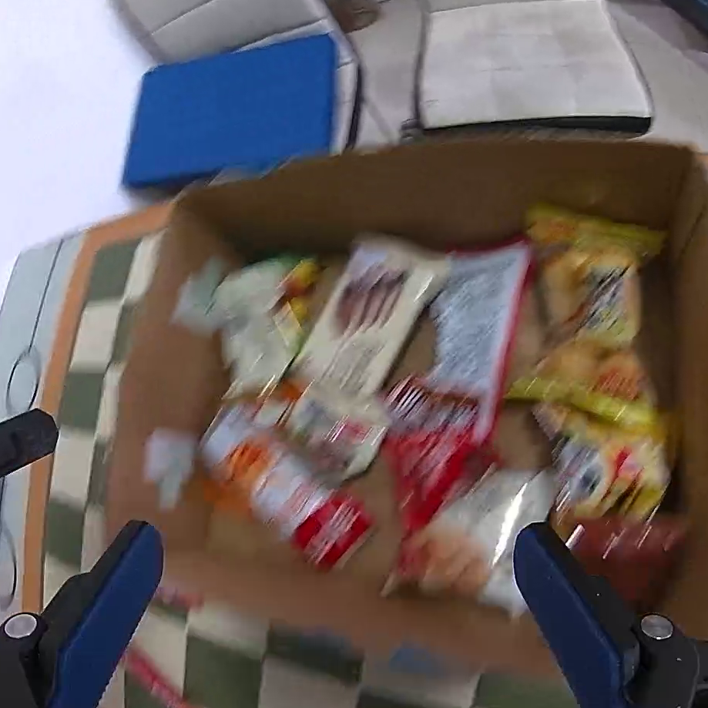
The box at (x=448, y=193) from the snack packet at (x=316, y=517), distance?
8.5 inches

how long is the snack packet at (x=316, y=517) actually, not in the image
4.8 inches

